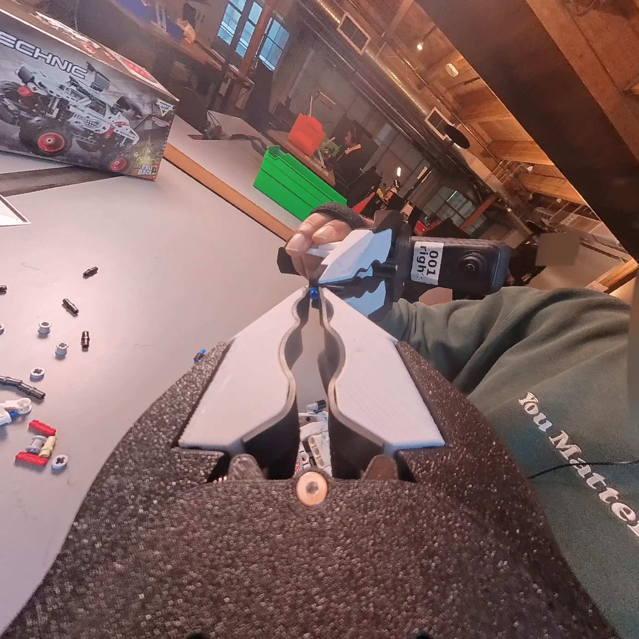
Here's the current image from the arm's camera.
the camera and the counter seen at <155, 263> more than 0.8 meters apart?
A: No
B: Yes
A
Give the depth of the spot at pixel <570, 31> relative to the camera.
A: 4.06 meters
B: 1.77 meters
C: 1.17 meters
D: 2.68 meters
D
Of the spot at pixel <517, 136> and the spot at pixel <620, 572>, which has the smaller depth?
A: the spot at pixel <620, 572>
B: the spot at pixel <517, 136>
A
